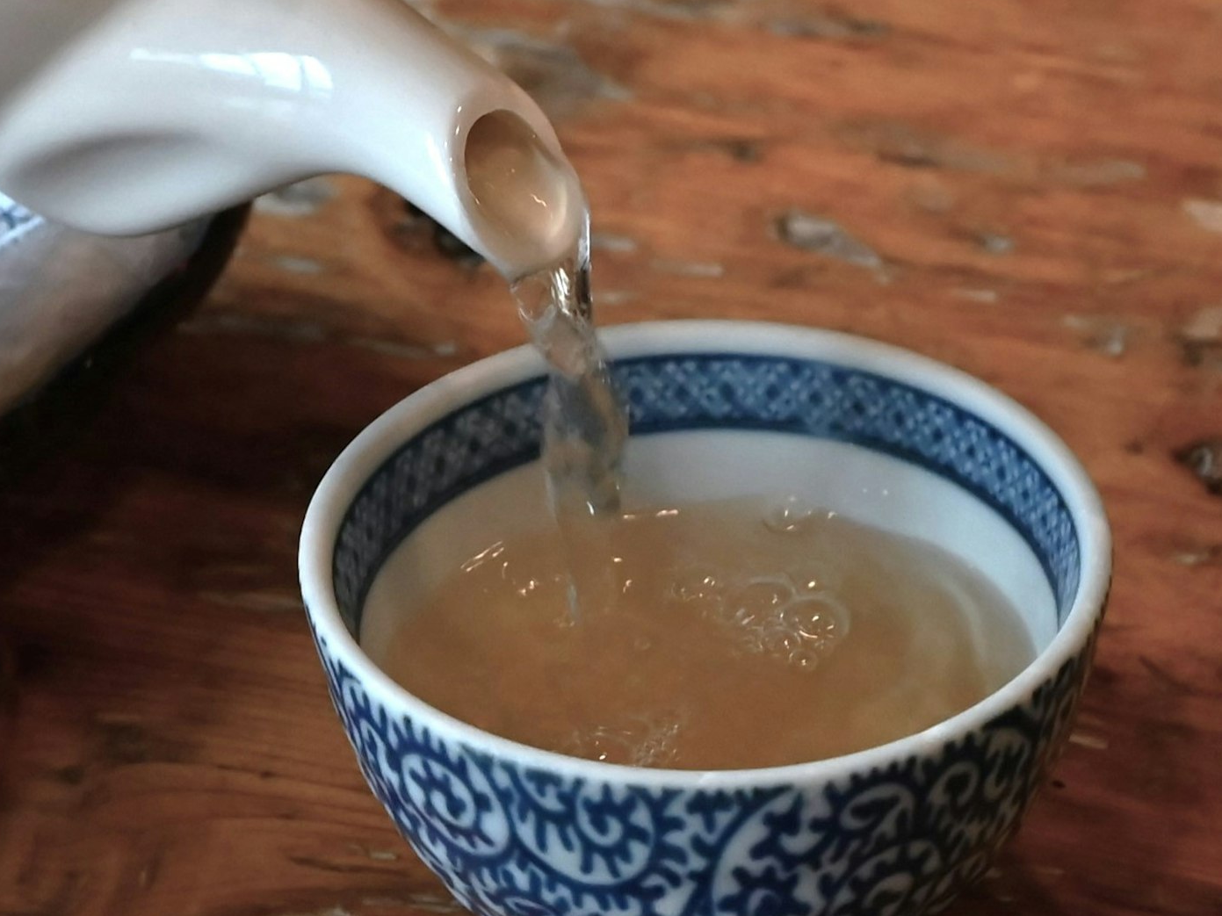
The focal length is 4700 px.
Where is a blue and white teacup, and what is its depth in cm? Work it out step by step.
Pixel: (737, 834)
Endpoints: (420, 854), (1074, 464)
Span in pixels = √((1074 − 420)² + (854 − 464)²) = 761 px
Physical span ≈ 8.7 cm
Depth = focal length × physical span / span in pixels = 4700 × 8.7 / 761 = 53.7 cm
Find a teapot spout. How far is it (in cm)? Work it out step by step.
Pixel: (285, 116)
Endpoints: (9, 103), (555, 143)
Span in pixels = √((555 − 9)² + (143 − 103)²) = 547 px
Physical span ≈ 6.5 cm
Depth = focal length × physical span / span in pixels = 4700 × 6.5 / 547 = 55.9 cm
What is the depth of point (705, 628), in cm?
57.3
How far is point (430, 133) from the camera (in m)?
0.546
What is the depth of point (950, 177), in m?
0.706
